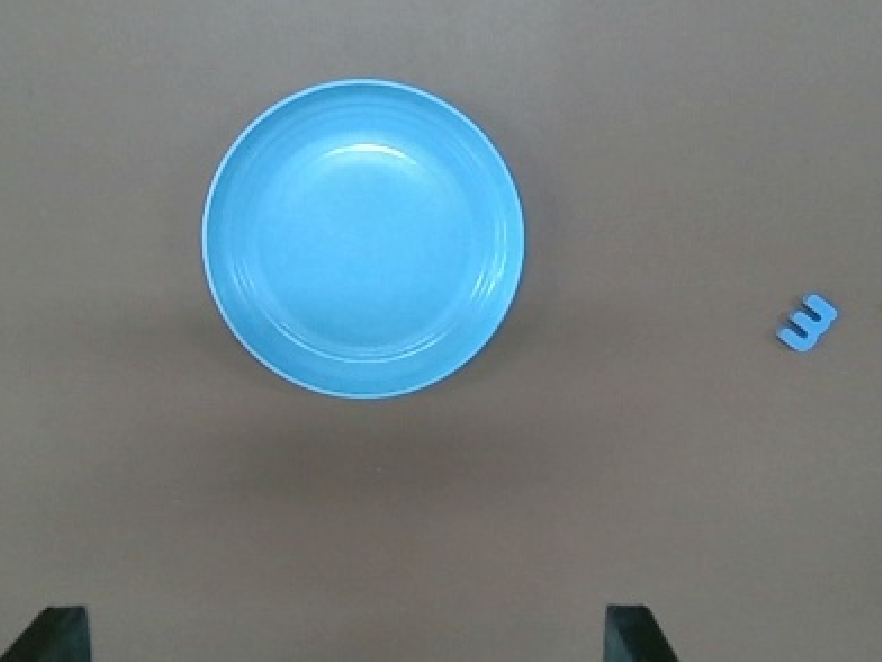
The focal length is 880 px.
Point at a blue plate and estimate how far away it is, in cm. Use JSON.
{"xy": [365, 239], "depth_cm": 55.4}
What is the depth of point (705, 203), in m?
0.561
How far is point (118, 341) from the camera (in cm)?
56.9
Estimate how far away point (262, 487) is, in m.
0.590
